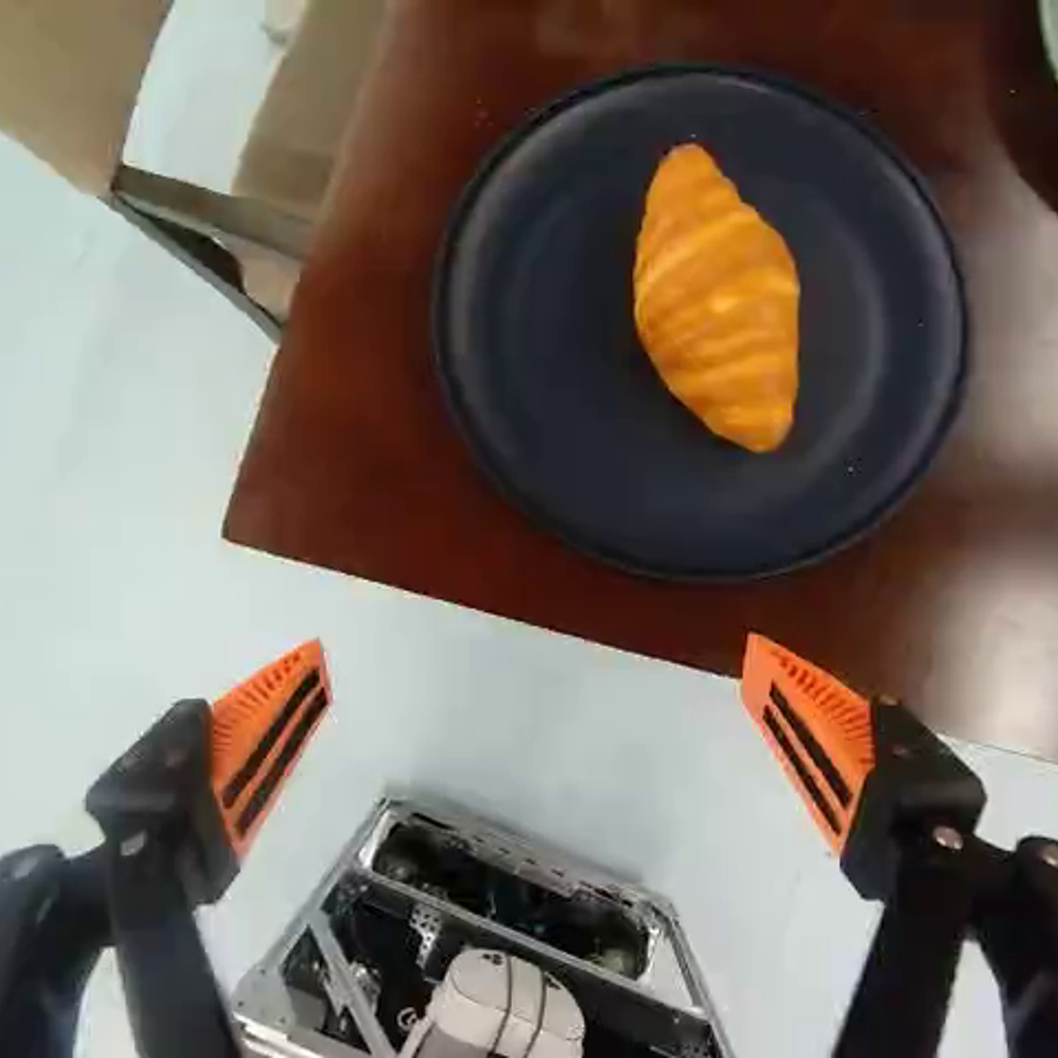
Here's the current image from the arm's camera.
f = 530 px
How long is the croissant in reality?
11.4 centimeters.
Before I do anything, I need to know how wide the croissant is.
6.9 centimeters.
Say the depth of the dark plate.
25.8 centimeters.
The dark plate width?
25.2 centimeters.
